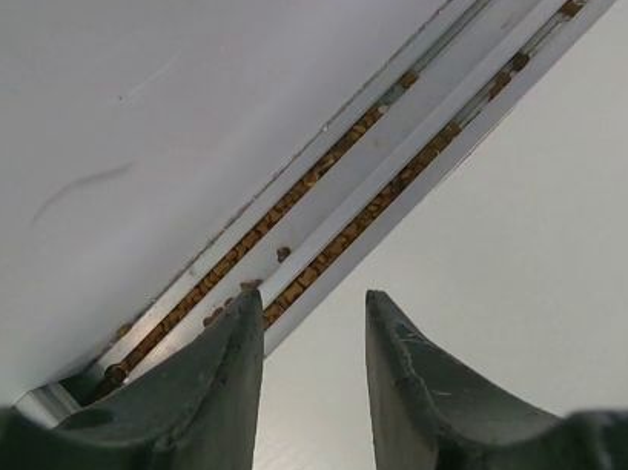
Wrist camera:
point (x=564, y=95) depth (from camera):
29 centimeters.
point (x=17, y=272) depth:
19 centimeters.
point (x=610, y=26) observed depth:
29 centimeters.
